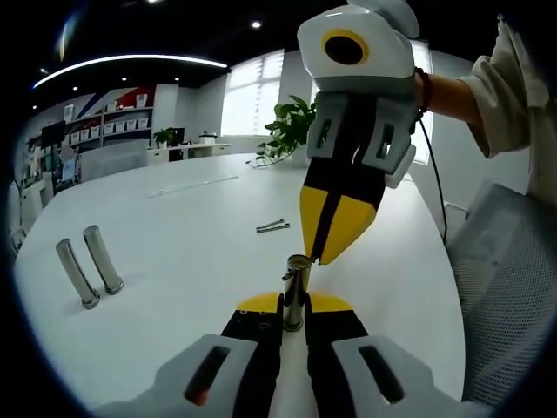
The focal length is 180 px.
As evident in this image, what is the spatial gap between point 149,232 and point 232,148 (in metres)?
3.842

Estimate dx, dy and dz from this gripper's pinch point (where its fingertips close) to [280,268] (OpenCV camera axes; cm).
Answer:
(-1.4, 0.0, 7.1)

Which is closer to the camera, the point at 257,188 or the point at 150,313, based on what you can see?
the point at 150,313

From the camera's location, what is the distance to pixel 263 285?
0.527 ft

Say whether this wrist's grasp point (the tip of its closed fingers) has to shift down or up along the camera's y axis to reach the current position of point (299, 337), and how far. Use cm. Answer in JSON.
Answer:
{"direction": "down", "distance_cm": 3.3}

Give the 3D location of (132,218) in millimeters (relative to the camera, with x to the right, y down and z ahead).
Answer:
(-281, 10, 236)

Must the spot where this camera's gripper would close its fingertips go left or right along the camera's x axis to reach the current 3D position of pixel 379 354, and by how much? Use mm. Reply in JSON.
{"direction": "right", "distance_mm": 28}

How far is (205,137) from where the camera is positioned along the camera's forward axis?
10.433 feet

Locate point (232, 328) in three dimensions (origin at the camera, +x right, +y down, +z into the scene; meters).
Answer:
(-0.025, 0.050, 0.065)

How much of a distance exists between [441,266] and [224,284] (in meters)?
0.286

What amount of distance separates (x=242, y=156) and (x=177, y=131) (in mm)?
2814

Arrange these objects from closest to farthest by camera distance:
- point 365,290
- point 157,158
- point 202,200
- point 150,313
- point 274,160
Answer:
point 150,313, point 365,290, point 202,200, point 274,160, point 157,158

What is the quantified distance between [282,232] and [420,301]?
201 mm

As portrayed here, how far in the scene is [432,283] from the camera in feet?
0.539

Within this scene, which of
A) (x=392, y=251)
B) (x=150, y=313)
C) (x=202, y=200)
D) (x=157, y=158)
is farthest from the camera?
(x=157, y=158)

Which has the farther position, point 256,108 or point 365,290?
point 256,108

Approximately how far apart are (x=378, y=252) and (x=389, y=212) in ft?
0.684

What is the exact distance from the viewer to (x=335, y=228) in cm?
11.8

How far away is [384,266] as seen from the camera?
20.0cm

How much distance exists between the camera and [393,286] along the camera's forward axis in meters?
0.165

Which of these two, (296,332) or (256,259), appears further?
(256,259)

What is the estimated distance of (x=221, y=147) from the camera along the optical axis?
2.967m

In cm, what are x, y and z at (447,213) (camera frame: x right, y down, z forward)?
(140.7, 1.3, 121.3)

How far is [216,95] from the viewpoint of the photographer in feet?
11.919

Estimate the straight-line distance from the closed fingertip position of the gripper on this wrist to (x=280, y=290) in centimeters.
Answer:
4.5

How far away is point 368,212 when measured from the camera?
0.360 feet
